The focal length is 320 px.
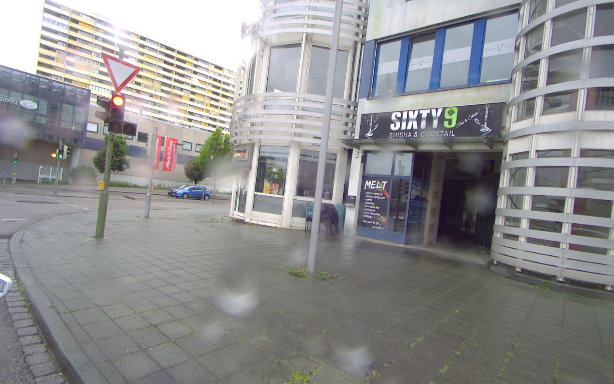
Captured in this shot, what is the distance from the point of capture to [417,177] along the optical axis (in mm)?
10839

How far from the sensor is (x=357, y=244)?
11595mm

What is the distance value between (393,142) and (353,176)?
1.87 metres

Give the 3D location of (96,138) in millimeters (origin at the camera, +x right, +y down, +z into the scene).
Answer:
(-32183, -9120, 47981)

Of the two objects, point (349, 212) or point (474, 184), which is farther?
point (474, 184)

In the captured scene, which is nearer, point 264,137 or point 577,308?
point 577,308

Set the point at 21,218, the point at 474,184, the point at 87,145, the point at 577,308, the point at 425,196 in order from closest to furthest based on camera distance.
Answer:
the point at 577,308, the point at 21,218, the point at 425,196, the point at 474,184, the point at 87,145

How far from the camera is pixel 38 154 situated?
43752 millimetres

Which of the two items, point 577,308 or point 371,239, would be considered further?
point 371,239

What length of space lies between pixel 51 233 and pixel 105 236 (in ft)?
3.52

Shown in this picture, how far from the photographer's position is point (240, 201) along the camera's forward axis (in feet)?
46.6

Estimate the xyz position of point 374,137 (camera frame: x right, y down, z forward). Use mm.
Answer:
(2330, -2159, 11154)

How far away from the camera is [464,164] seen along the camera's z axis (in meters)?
15.8

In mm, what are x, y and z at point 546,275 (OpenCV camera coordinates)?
(4782, 1436, 6344)

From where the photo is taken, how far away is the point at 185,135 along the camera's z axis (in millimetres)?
56493

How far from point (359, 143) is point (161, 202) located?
58.7 ft

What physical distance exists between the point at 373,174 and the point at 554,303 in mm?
6800

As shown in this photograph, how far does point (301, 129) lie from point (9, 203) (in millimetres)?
11812

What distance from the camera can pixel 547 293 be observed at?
614 centimetres

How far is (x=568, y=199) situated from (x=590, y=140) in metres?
1.14

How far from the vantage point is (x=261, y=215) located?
13.0 meters

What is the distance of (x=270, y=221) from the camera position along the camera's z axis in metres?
12.8

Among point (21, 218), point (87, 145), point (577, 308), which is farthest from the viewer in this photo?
point (87, 145)
